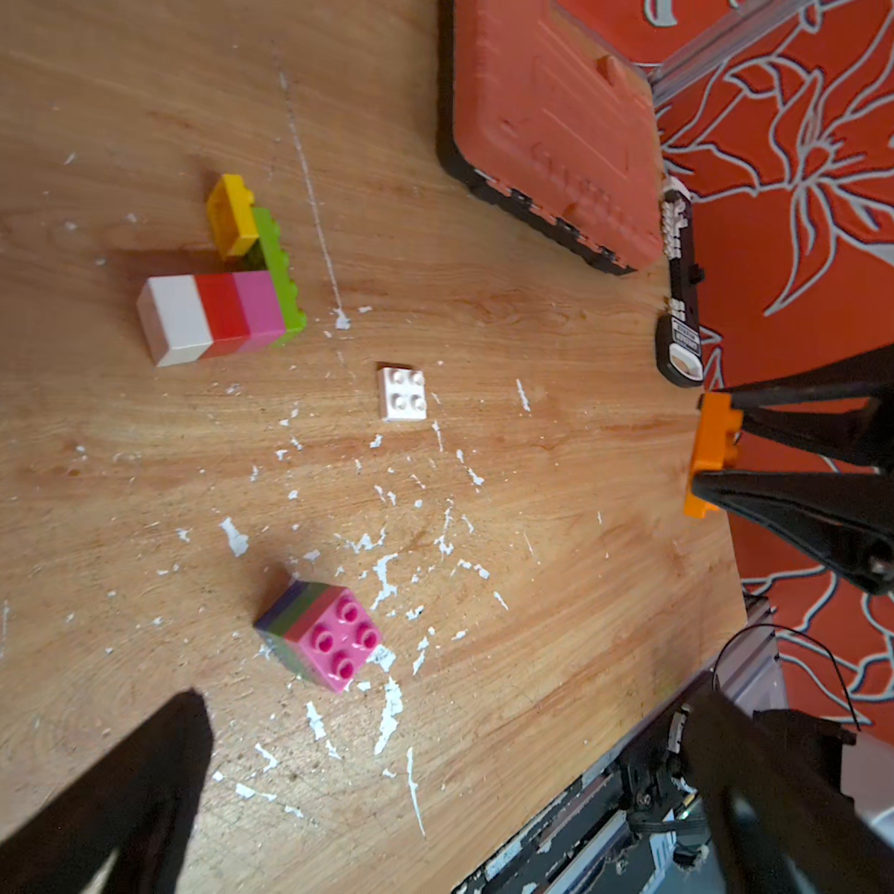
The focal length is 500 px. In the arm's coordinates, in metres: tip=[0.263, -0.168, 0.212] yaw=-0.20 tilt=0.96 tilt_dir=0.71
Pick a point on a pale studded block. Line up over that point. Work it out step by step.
Pale studded block: at (172, 311)
Where the gripper would land: (178, 625)
Offset right in the picture ≈ -0.026 m
Offset up in the picture ≈ 0.132 m
Picture right, in the arm's axes = (cos(yaw), sin(yaw)) = (cos(-0.20), sin(-0.20)) = (0.980, -0.199)
Picture up, in the arm's axes = (-sin(yaw), cos(yaw)) = (0.199, 0.980)
Move = offset right · picture right + offset up · picture up = -0.026 · (0.980, -0.199) + 0.132 · (0.199, 0.980) = (0.001, 0.135) m
New position = tip + move = (0.263, -0.168) + (0.001, 0.135) = (0.264, -0.033) m
Length of the move = √(0.001² + 0.135²) = 0.135 m
Lined up to begin with (within 0.02 m)? 0.135 ≥ 0.02, so no
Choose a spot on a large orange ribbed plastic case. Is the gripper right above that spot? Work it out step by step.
Large orange ribbed plastic case: at (550, 147)
Where the gripper would land: (178, 625)
Offset right in the picture ≈ 0.221 m
Offset up in the picture ≈ 0.333 m
Picture right, in the arm's axes = (cos(yaw), sin(yaw)) = (cos(-0.20), sin(-0.20)) = (0.980, -0.199)
Picture up, in the arm's axes = (-sin(yaw), cos(yaw)) = (0.199, 0.980)
Move = offset right · picture right + offset up · picture up = 0.221 · (0.980, -0.199) + 0.333 · (0.199, 0.980) = (0.283, 0.282) m
New position = tip + move = (0.263, -0.168) + (0.283, 0.282) = (0.546, 0.114) m
Length of the move = √(0.283² + 0.282²) = 0.400 m
Lined up (within 0.02 m)? 0.400 ≥ 0.02, so no
